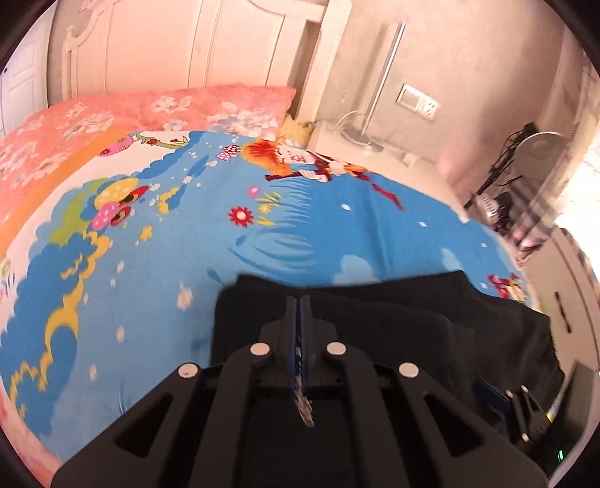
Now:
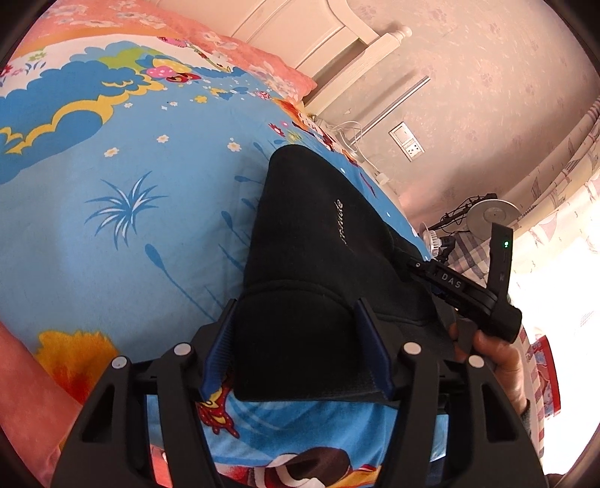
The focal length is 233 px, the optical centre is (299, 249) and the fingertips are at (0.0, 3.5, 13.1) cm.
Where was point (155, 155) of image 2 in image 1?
[119, 363]
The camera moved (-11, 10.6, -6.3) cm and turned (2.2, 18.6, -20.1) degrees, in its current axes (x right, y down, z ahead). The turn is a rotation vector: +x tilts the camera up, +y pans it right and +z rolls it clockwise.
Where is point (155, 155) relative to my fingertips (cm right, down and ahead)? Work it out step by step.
Same point in image 1: (119, 363)
Lens distortion: too large to triangulate
Estimated depth: about 13.9 cm
Right of the camera: about -10.8 cm
Down from the camera: about -7.0 cm
Offset = (right, down, depth) - fingertips = (-10.8, -7.0, 13.9) - (0.0, 3.5, 13.1) = (-10.8, -10.5, 0.8) cm
Would the fingertips close on that exact spot? no
